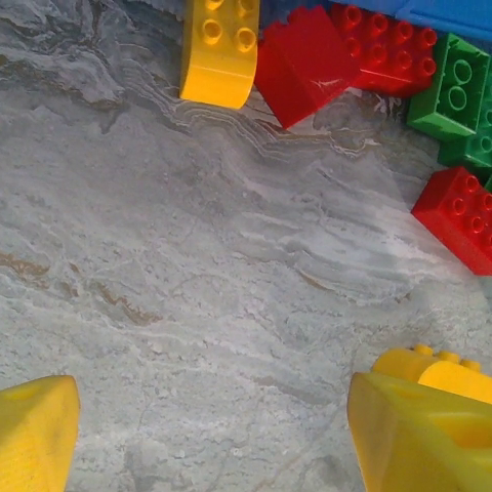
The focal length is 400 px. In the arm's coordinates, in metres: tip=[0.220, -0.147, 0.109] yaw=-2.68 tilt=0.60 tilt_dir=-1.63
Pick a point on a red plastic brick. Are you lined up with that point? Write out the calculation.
Red plastic brick: pixel (461, 214)
Where the gripper would land, going straight down: (143, 336)
Gap right in the picture ≈ 0.169 m
Gap up in the picture ≈ 0.061 m
Picture right, in the arm's axes = (cos(yaw), sin(yaw)) = (cos(-2.68), sin(-2.68)) = (-0.895, -0.445)
Picture up, in the arm's axes = (-sin(yaw), cos(yaw)) = (0.445, -0.895)
Move = gap right · picture right + gap up · picture up = 0.169 · (-0.895, -0.445) + 0.061 · (0.445, -0.895) = (-0.124, -0.130) m
New position = tip + move = (0.220, -0.147) + (-0.124, -0.130) = (0.096, -0.277) m
Length of the move = √((-0.124)² + (-0.130)²) = 0.180 m
Lined up (within 0.02 m)? 0.180 ≥ 0.02, so no
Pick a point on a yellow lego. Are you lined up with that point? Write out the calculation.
Yellow lego: pixel (219, 38)
Where the gripper would land, going straight down: (143, 336)
Gap right in the picture ≈ 0.028 m
Gap up in the picture ≈ 0.132 m
Picture right, in the arm's axes = (cos(yaw), sin(yaw)) = (cos(-2.68), sin(-2.68)) = (-0.895, -0.445)
Picture up, in the arm's axes = (-sin(yaw), cos(yaw)) = (0.445, -0.895)
Move = gap right · picture right + gap up · picture up = 0.028 · (-0.895, -0.445) + 0.132 · (0.445, -0.895) = (0.034, -0.131) m
New position = tip + move = (0.220, -0.147) + (0.034, -0.131) = (0.254, -0.278) m
Length of the move = √(0.034² + (-0.131)²) = 0.135 m
Lined up (within 0.02 m)? 0.135 ≥ 0.02, so no
